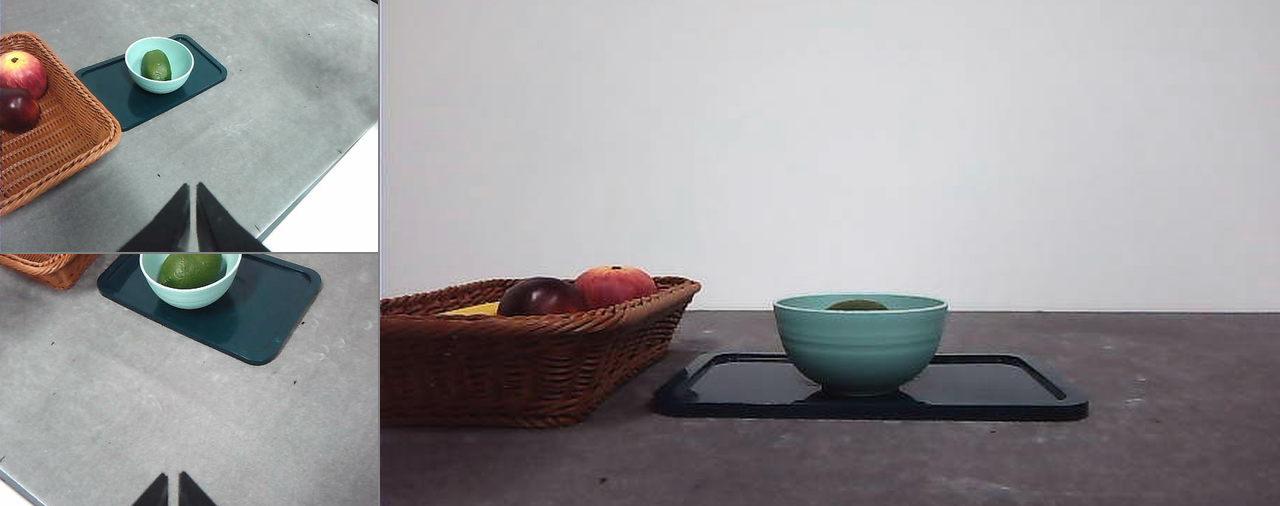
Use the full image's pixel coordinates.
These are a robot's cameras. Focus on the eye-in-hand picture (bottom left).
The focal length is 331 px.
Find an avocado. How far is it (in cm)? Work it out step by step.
Position in the image: (191, 265)
Edge pixels: (158, 275), (222, 258)
Span in the image = √((222 − 158)² + (275 − 258)²) = 66 px
Actual span ≈ 7.8 cm
Depth = focal length × actual span / span in the image = 331 × 7.8 / 66 = 39.1 cm
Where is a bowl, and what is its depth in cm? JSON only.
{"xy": [184, 296], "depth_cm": 37.7}
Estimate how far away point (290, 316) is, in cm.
40.4
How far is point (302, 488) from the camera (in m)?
0.315
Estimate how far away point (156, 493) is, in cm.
10.4
